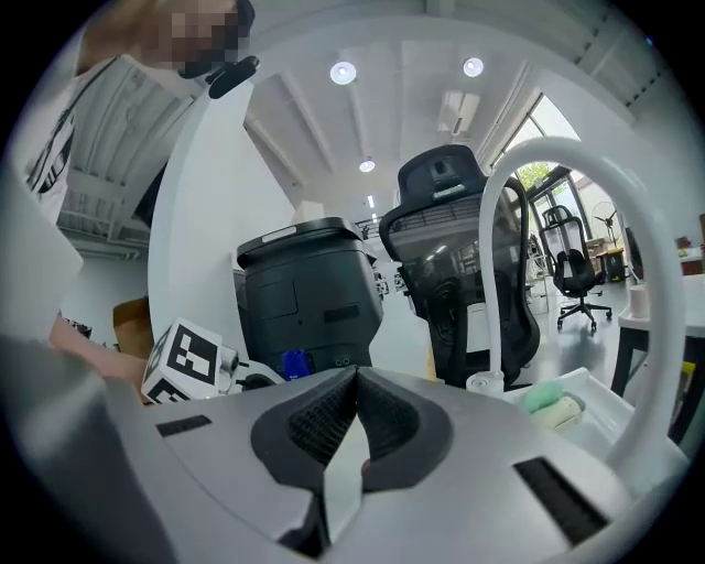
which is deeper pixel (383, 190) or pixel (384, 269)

pixel (383, 190)

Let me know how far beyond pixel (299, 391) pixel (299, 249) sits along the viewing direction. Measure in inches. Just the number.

19.8

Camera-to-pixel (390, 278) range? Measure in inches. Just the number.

8.4

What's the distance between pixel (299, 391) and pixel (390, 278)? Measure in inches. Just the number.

6.7

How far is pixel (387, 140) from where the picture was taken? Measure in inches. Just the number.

174.3

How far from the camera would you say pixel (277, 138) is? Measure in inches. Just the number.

152.0

